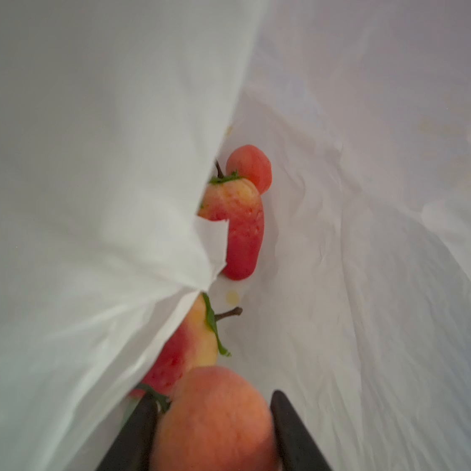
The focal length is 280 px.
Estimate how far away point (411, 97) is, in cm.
42.3
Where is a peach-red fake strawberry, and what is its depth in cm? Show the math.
Position in the image: (214, 435)
Opposite edges: (156, 434), (273, 434)
Size in the image = 273 − 156 = 117 px
Actual size ≈ 3.1 cm
Depth = focal length × actual size ÷ size in the image = 280 × 3.1 ÷ 117 = 7.4 cm
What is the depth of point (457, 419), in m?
0.274
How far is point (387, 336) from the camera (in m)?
0.286
